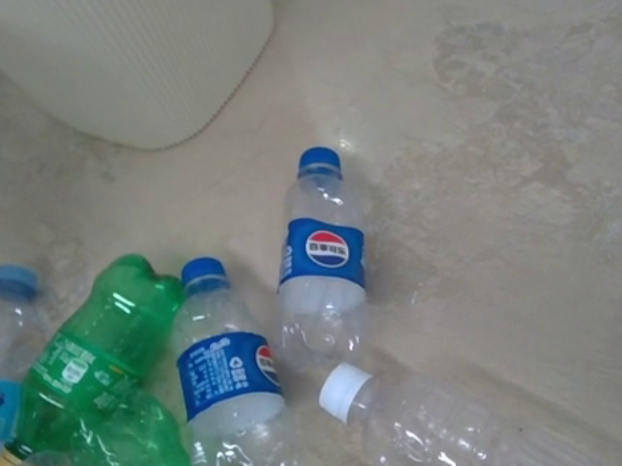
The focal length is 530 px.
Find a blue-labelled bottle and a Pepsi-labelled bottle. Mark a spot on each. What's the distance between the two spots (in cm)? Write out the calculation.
Blue-labelled bottle: pixel (239, 420), depth: about 28.6 cm
Pepsi-labelled bottle: pixel (323, 278), depth: about 31.0 cm
Difference across the image: about 9.1 cm
Depth difference = 31.0 - 28.6 = 2.4 cm
Distance = sqrt(difference across the image^2 + depth difference^2) = sqrt(9.1^2 + 2.4^2) = 9.4 cm
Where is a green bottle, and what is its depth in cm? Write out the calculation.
Position in the image: (101, 353)
Opposite edges: (26, 457), (159, 274)
Apparent size = sqrt((159 - 26)^2 + (457 - 274)^2) = 226 px
True size: about 13.7 cm
Depth = focal length * true size / apparent size = 530 * 13.7 / 226 = 32.1 cm
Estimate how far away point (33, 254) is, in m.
0.43
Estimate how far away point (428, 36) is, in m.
0.45
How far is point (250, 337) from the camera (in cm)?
31.7
